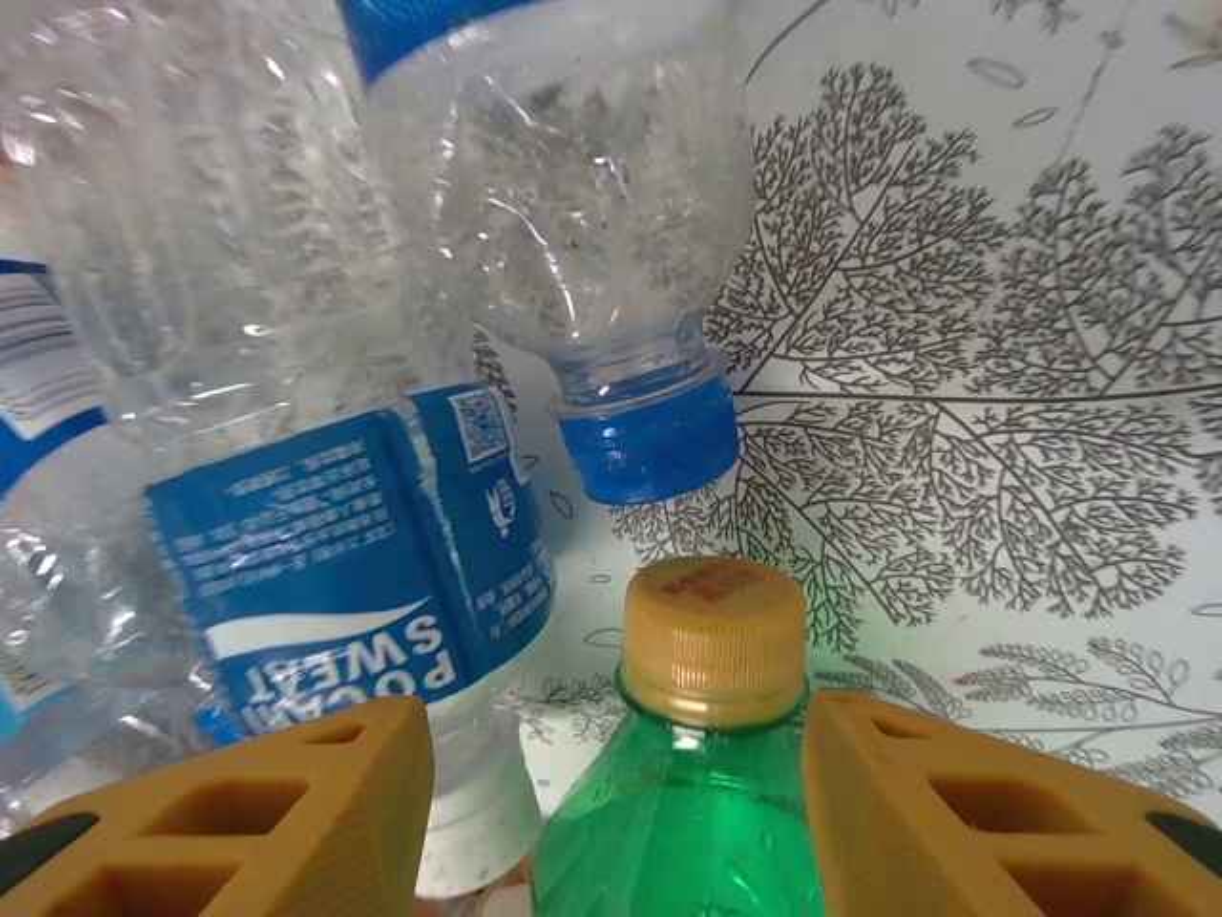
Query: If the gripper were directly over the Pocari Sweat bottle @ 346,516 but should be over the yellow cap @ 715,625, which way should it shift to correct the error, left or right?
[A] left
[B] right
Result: B
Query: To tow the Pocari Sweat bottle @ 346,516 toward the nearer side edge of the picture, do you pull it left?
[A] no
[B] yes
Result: B
